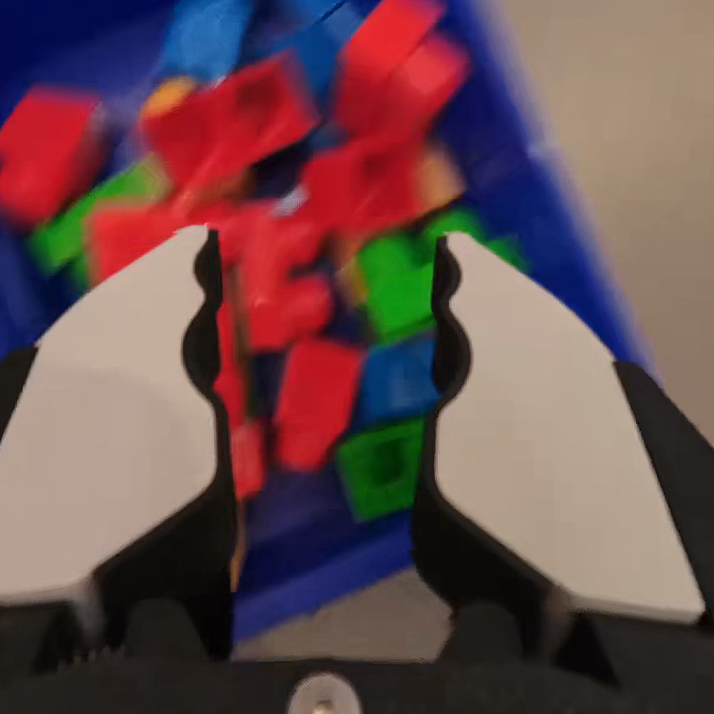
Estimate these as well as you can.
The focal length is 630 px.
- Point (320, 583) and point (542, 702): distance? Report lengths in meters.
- ~0.229m.
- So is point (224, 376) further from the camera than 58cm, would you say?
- No.
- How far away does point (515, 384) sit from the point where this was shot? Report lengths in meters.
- ~0.089m.
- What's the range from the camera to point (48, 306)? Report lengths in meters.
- ~0.264m.
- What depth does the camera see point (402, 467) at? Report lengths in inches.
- ~11.3in.
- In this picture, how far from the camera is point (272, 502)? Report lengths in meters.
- ~0.315m.
